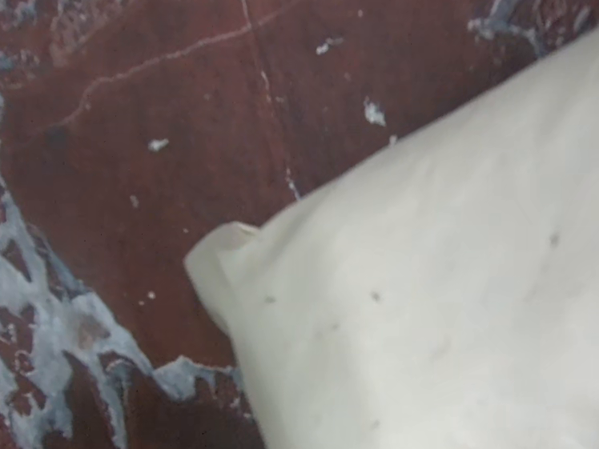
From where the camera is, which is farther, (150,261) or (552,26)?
(150,261)

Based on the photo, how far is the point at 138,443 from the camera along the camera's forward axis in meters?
0.136

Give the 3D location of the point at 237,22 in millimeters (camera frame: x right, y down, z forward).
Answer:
(-12, -39, 125)

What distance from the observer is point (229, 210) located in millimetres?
126

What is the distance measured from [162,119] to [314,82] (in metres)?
0.037

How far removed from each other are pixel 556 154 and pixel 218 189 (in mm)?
79

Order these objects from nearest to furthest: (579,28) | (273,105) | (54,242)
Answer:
(579,28) < (273,105) < (54,242)

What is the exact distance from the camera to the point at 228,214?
0.414 ft

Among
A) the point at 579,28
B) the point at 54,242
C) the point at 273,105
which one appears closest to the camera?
the point at 579,28

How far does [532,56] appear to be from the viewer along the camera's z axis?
0.100 meters

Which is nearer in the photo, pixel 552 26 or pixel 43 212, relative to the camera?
pixel 552 26

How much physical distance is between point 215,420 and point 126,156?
0.061 meters

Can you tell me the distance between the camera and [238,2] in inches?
4.93

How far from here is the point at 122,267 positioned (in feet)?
0.452

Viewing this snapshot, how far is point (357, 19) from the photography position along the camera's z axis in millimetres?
114

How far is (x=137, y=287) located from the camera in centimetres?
13.6

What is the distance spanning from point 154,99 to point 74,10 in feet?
0.092

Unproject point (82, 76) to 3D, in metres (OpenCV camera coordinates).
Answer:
(-0.048, -0.030, 0.142)

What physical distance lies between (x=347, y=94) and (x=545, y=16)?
40 mm

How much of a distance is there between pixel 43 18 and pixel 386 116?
8.6 centimetres

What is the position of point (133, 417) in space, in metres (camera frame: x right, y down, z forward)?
(-0.041, 0.046, 0.137)

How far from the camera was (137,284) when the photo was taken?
5.36 inches

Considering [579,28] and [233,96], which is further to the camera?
[233,96]
